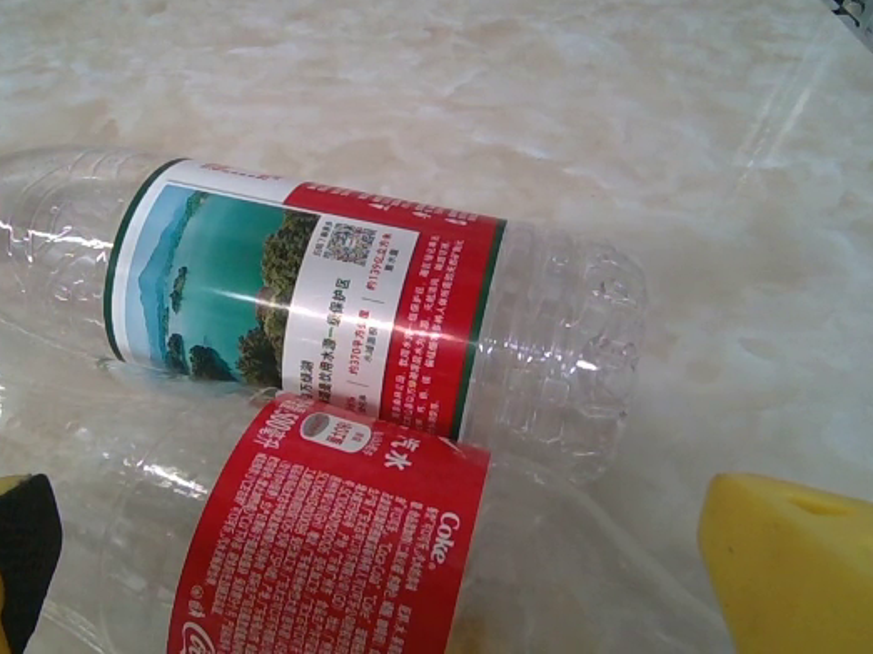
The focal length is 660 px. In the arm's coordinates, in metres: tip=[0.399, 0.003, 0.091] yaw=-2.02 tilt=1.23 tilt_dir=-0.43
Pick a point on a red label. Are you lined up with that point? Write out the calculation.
Red label: pixel (329, 549)
Going straight down, the gripper lands at: (383, 556)
Gap right in the picture ≈ -0.008 m
Gap up in the picture ≈ 0.001 m
Picture right, in the arm's axes = (cos(yaw), sin(yaw)) = (cos(-2.02), sin(-2.02)) = (-0.434, -0.901)
Picture up, in the arm's axes = (-sin(yaw), cos(yaw)) = (0.901, -0.434)
Move = gap right * picture right + gap up * picture up = -0.008 * (-0.434, -0.901) + 0.001 * (0.901, -0.434) = (0.004, 0.007) m
Target = tip + move = (0.399, 0.003) + (0.004, 0.007) = (0.403, 0.010) m
Length of the move = sqrt(0.004^2 + 0.007^2) = 0.008 m
Lined up (within 0.02 m)? 0.008 < 0.02, so yes
